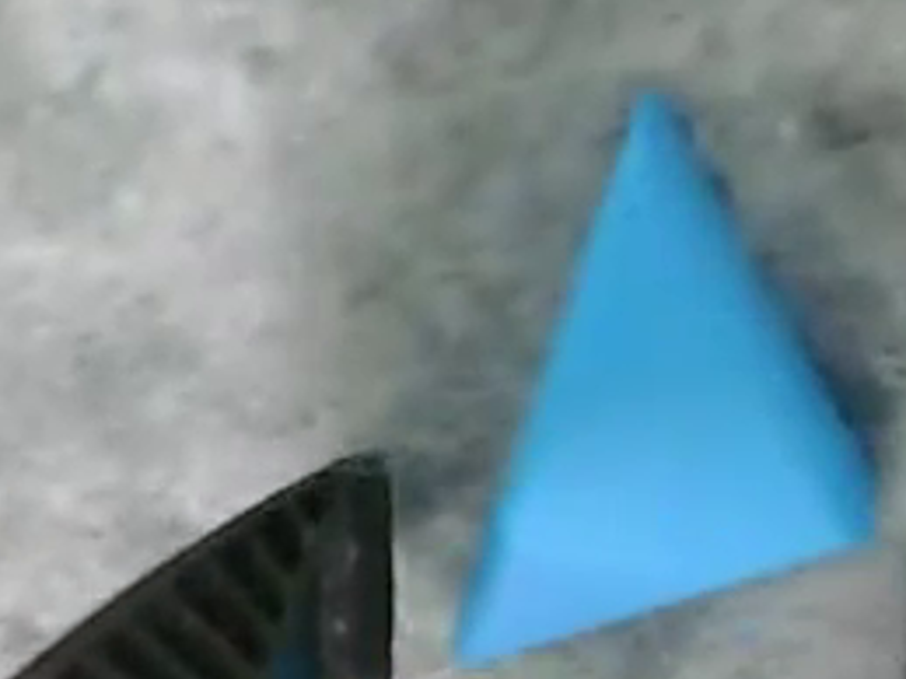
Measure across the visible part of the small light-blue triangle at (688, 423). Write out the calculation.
True size ≈ 2.6 cm
Endpoints: (541, 372), (875, 488)
Size in the image = sqrt((875 - 541)^2 + (488 - 372)^2) = 354 px
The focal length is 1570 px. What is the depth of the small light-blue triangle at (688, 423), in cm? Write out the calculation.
Distance from the camera = focal length * true size / size in the image = 1570 * 2.6 / 354 = 11.5 cm
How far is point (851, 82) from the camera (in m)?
0.098
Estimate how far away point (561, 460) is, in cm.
10.9
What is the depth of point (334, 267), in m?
0.108
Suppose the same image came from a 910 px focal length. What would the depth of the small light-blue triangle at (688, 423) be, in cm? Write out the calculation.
Distance from the camera = focal length * true size / size in the image = 910 * 2.6 / 354 = 6.7 cm
